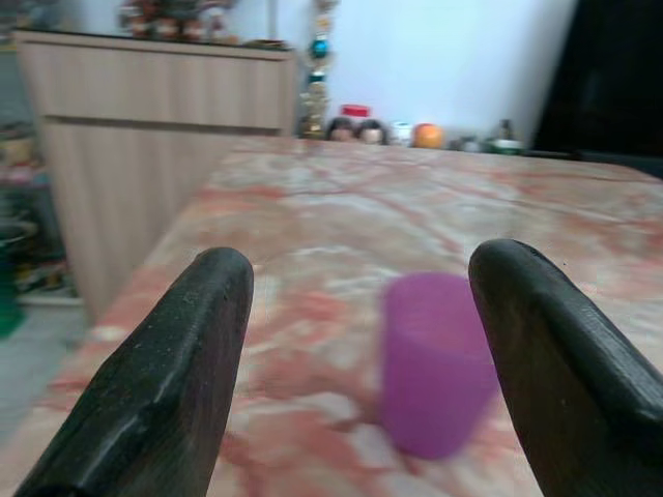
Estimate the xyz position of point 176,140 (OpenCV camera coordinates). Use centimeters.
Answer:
(-38.4, -25.9, 102.9)

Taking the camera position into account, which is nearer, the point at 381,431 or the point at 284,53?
the point at 381,431

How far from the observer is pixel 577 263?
0.469 meters

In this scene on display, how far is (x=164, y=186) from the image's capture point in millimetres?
1084

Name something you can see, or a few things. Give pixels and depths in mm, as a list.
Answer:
- cup (435, 362): 189 mm

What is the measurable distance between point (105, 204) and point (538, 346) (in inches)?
47.92

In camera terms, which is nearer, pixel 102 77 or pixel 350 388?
pixel 350 388

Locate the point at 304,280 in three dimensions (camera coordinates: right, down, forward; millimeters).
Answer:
(-28, 31, 392)

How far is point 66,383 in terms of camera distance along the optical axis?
25.8cm

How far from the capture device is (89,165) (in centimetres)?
105.1

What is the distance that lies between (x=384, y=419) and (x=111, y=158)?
104.4 centimetres

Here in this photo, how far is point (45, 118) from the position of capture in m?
0.990

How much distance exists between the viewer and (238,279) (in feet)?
0.304

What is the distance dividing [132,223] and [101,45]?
43.4 cm

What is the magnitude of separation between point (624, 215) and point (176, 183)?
0.959 meters

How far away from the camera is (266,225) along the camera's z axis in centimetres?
49.6

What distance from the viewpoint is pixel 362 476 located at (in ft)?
0.719

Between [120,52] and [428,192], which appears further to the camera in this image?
[120,52]
